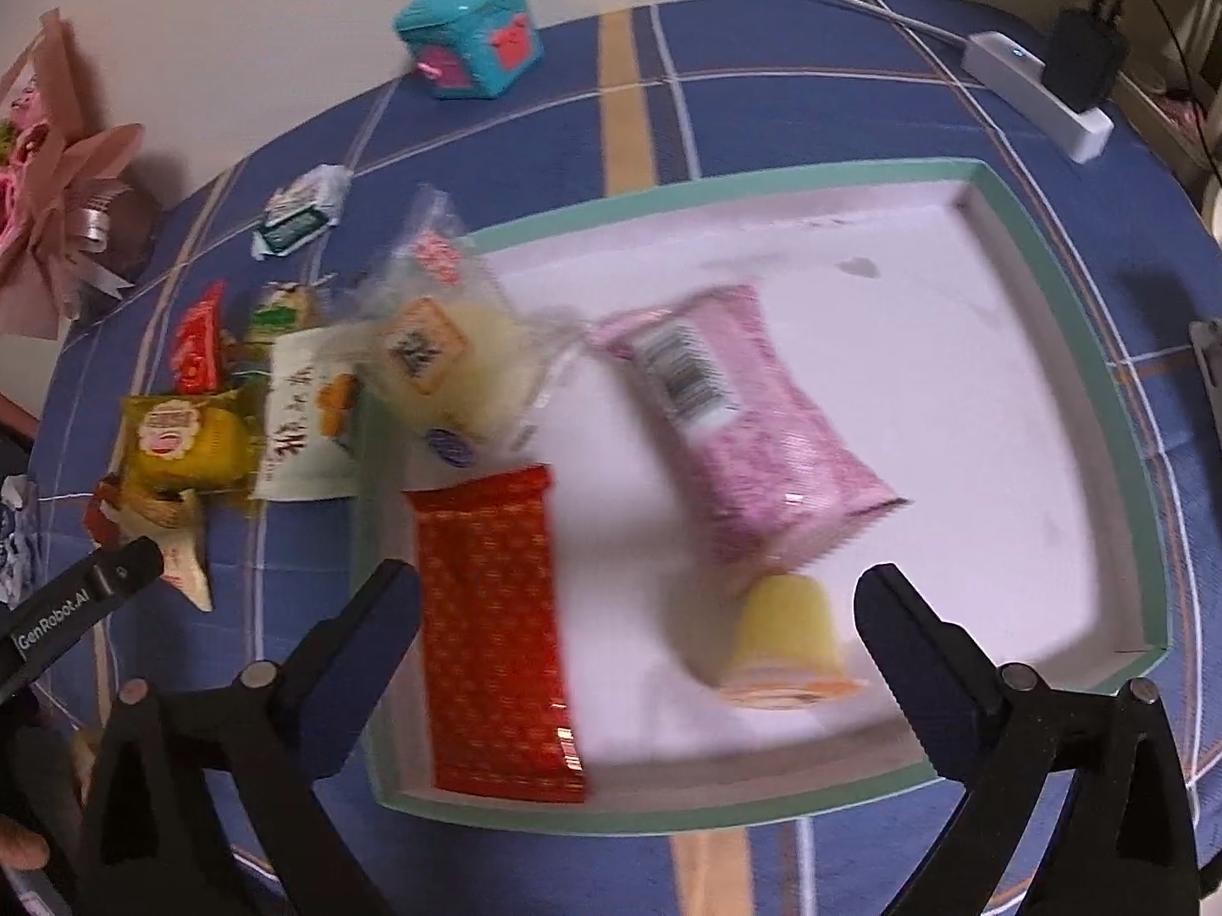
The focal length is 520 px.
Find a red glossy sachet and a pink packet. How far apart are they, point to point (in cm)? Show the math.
Red glossy sachet: pixel (500, 726), depth ≈ 15.2 cm
Pink packet: pixel (782, 493), depth ≈ 14.3 cm
Offset in the image plane ≈ 12.3 cm
Depth offset = 15.2 − 14.3 = 0.9 cm
Distance = √(offset in the image plane² + depth offset²) = √(12.3² + 0.9²) = 12.3 cm
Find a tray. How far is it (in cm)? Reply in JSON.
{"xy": [919, 306], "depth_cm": 19.4}
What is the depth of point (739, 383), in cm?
15.5
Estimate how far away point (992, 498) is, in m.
0.159
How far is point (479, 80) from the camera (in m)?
0.300
